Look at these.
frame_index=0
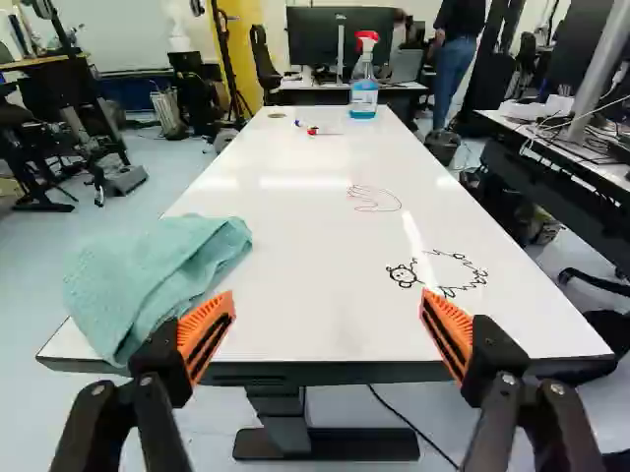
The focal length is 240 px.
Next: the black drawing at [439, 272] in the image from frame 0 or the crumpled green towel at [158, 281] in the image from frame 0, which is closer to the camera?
The crumpled green towel.

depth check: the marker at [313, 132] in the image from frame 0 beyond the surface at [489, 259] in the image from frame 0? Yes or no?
Yes.

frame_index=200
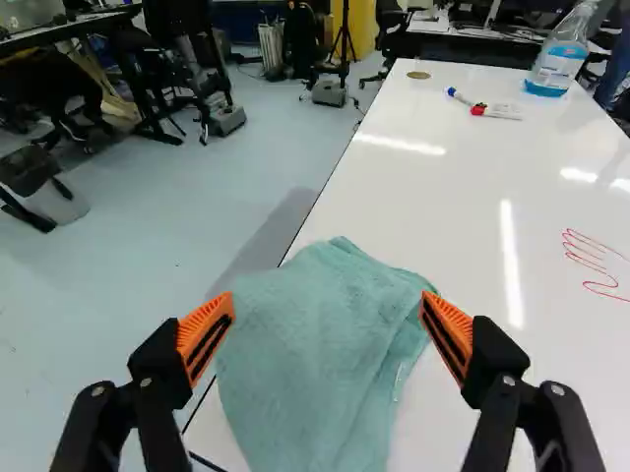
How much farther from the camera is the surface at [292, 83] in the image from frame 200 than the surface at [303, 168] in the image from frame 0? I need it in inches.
97.0 inches.

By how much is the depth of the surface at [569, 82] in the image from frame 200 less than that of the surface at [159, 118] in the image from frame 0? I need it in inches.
102.7 inches.

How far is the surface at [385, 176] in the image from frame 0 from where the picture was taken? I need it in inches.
21.6 inches.

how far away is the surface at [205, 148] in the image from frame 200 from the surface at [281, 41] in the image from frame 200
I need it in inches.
86.2 inches.

